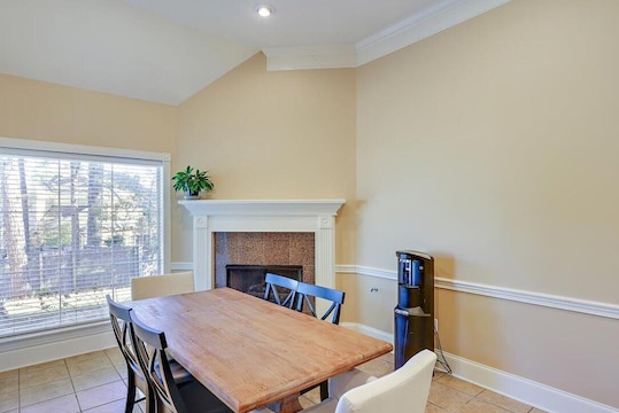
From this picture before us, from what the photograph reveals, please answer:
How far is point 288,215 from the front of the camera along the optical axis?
377 centimetres

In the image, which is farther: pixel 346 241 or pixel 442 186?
pixel 346 241

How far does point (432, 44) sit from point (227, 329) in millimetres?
2920

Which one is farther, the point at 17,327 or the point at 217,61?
the point at 217,61

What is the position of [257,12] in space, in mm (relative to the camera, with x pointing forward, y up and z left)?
(3124, 1735, 465)

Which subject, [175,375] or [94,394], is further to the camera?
[94,394]

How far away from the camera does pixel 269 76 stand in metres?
3.90

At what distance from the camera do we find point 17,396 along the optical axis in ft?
8.46

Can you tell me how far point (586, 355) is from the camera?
229cm

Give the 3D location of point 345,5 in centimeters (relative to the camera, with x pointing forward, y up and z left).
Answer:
(303, 173, -30)

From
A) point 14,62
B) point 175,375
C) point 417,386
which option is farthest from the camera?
point 14,62

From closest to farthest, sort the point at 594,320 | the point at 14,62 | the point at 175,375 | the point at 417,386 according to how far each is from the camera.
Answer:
the point at 417,386 < the point at 175,375 < the point at 594,320 < the point at 14,62

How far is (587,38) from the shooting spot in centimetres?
231

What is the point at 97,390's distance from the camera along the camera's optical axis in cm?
268

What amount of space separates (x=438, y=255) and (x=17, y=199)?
3.86m

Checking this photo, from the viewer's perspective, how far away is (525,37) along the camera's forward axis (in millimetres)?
2586

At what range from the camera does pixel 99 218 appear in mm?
3597

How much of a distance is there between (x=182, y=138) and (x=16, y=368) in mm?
2756

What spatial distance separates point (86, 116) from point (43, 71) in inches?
19.7

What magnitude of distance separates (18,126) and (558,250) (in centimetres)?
456

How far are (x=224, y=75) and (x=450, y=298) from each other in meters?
3.35

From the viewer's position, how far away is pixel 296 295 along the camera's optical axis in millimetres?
2609

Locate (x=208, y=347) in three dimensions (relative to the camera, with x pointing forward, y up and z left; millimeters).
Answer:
(1653, -685, 492)
